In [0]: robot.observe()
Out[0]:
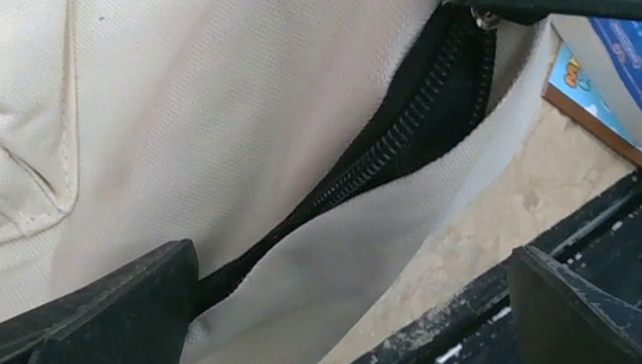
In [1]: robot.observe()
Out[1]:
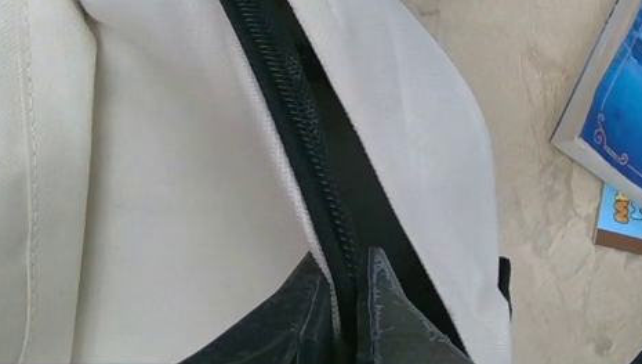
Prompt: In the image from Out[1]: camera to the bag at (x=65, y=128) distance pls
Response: About 22.1 centimeters

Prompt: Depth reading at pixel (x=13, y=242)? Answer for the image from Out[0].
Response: About 21.4 centimeters

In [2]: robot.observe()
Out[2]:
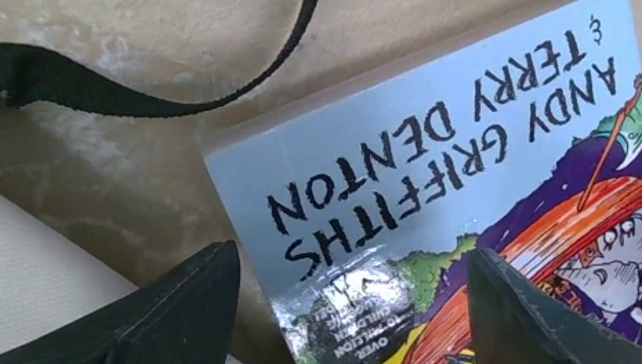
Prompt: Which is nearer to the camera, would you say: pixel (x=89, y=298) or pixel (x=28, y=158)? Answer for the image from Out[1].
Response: Pixel (x=28, y=158)

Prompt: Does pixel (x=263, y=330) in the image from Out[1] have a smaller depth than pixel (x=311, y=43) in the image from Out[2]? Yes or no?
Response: Yes

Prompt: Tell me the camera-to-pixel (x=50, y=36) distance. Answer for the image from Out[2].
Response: About 15.1 centimeters

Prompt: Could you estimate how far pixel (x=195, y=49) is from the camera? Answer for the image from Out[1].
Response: About 20.0 centimeters

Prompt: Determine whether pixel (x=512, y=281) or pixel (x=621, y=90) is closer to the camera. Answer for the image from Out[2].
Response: Pixel (x=512, y=281)

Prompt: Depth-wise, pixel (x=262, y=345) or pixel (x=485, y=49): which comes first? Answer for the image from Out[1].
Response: Pixel (x=262, y=345)

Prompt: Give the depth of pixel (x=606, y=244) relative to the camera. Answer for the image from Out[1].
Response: About 35.9 centimeters

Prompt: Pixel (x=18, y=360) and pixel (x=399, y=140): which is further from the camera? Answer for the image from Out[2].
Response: Pixel (x=399, y=140)

